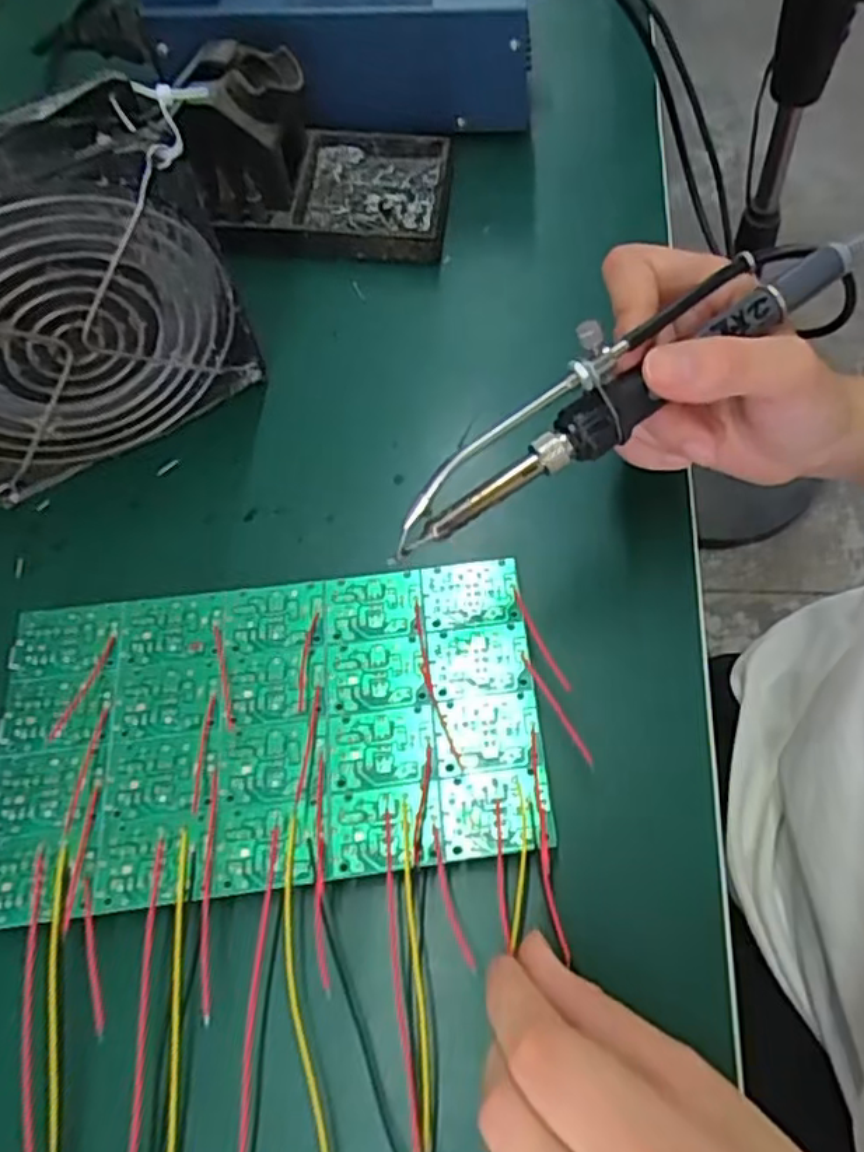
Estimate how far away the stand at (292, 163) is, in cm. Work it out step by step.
Edge pixels: (186, 152), (450, 152)
True size: about 12.4 cm
Size in the image = 450 - 186 = 264 px
Focal length: about 840 px
Distance = focal length * true size / size in the image = 840 * 12.4 / 264 = 39.5 cm
